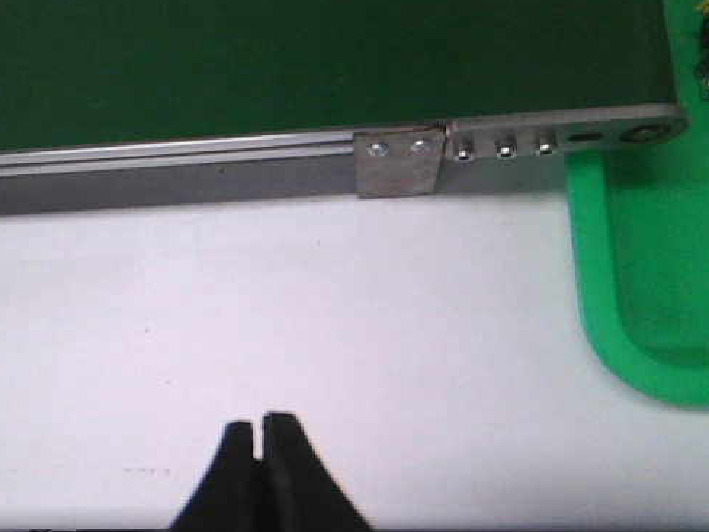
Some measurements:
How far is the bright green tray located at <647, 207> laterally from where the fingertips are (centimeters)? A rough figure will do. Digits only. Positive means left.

-16

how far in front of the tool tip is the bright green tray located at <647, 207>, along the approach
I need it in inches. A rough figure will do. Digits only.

8

